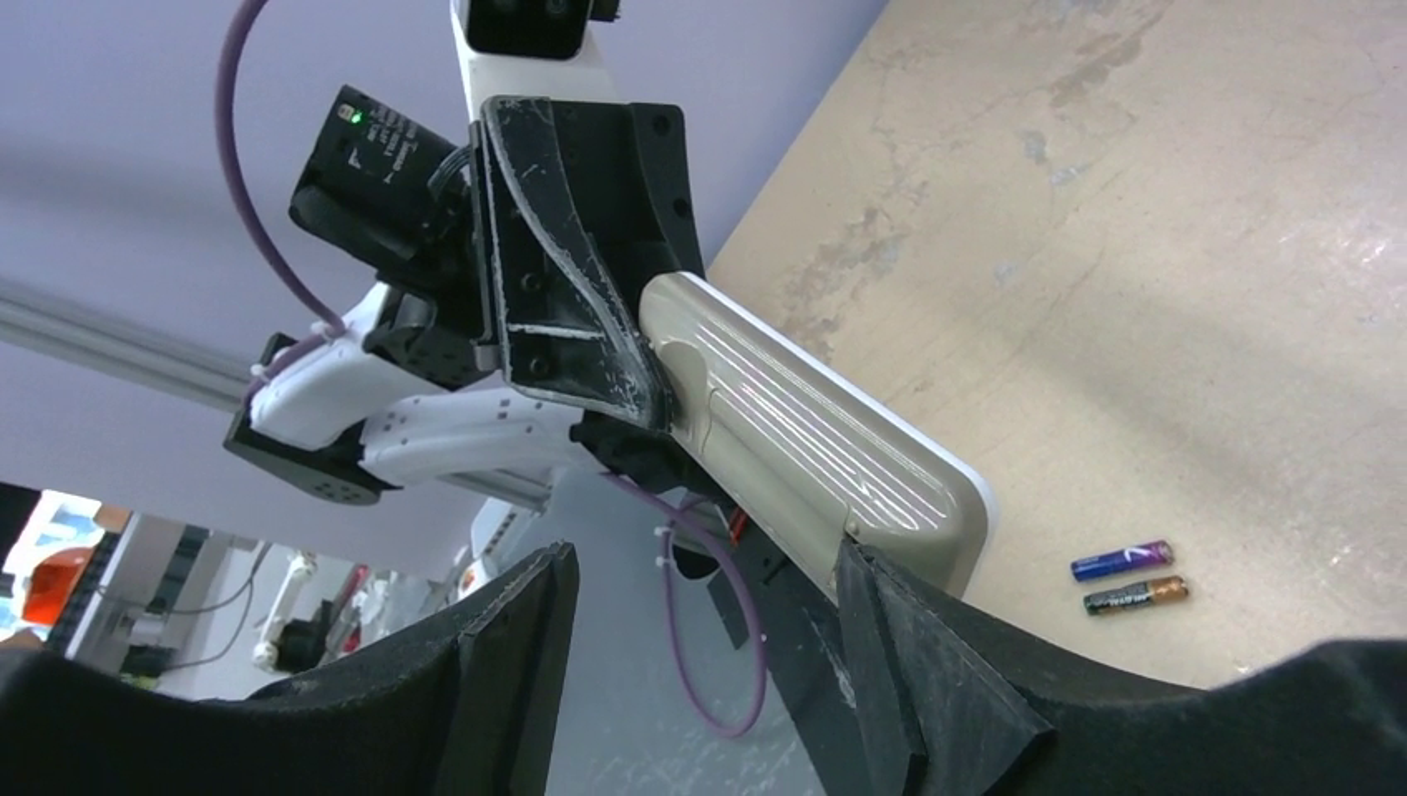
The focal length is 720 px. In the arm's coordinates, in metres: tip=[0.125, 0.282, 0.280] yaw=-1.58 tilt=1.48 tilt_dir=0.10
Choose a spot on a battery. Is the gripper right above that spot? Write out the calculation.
Battery: pixel (1165, 589)
Going straight down, the gripper lands at: (1215, 714)
Error right in the image ≈ 0.001 m
Error up in the image ≈ 0.051 m
Image right, in the arm's axes = (cos(yaw), sin(yaw)) = (cos(-1.58), sin(-1.58)) = (-0.009, -1.000)
Image up, in the arm's axes = (-sin(yaw), cos(yaw)) = (1.000, -0.009)
Move = error right × image right + error up × image up = 0.001 × (-0.009, -1.000) + 0.051 × (1.000, -0.009) = (0.051, -0.001) m
New position = tip + move = (0.125, 0.282) + (0.051, -0.001) = (0.176, 0.281) m
Length of the move = √(0.051² + (-0.001)²) = 0.051 m
Lined up (within 0.02 m)? 0.051 ≥ 0.02, so no
